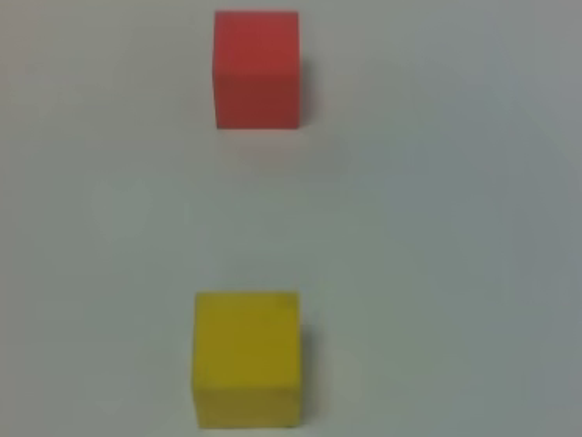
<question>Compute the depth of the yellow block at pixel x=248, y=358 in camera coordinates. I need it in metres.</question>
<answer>0.348 m</answer>
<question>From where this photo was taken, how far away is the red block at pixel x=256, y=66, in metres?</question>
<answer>0.433 m</answer>
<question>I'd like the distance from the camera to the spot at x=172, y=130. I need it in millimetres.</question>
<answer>465 mm</answer>
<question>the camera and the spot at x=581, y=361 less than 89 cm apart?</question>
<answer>yep</answer>
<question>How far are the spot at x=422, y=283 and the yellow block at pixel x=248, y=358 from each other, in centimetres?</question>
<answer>10.1 cm</answer>
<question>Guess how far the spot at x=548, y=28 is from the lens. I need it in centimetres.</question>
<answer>51.4 cm</answer>
